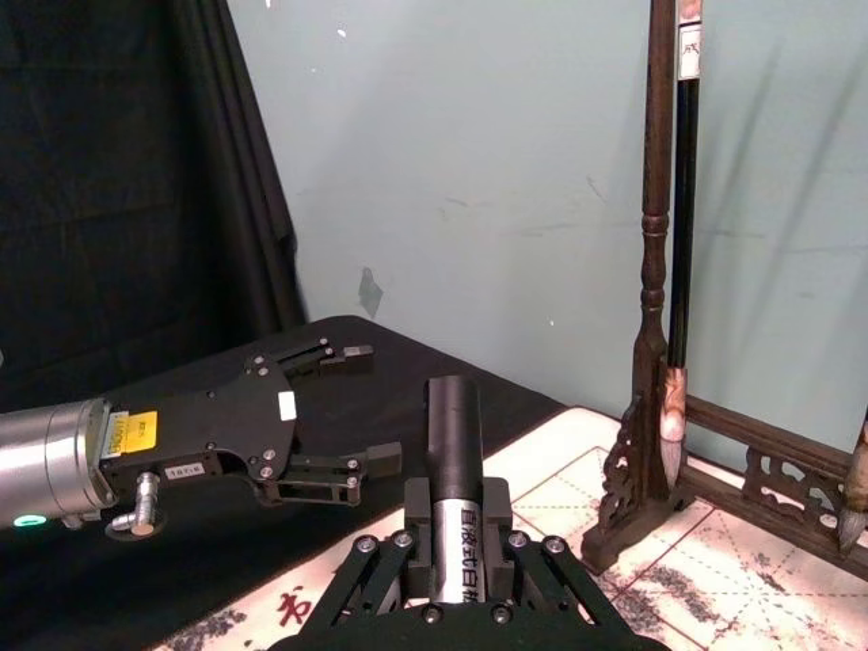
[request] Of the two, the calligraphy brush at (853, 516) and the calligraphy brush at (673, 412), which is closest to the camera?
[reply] the calligraphy brush at (853, 516)
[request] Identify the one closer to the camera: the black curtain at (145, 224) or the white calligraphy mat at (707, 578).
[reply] the white calligraphy mat
